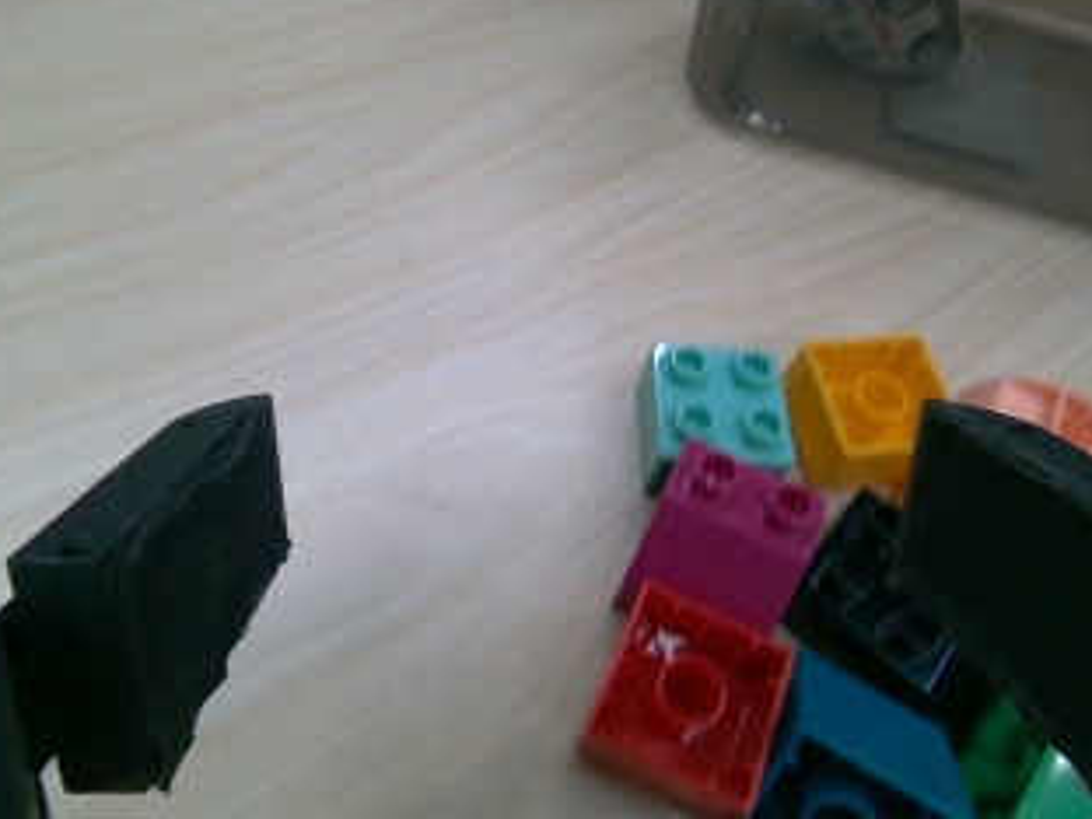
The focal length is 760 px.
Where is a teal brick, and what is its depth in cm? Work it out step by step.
Location: (712, 400)
Endpoints: (638, 419), (785, 410)
Span in the image = sqrt((785 - 638)**2 + (419 - 410)**2) = 147 px
Physical span ~ 3.4 cm
Distance from the camera = focal length * physical span / span in the image = 760 * 3.4 / 147 = 17.6 cm
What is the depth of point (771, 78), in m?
0.276
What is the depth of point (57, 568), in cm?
6.1
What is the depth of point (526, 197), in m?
0.239
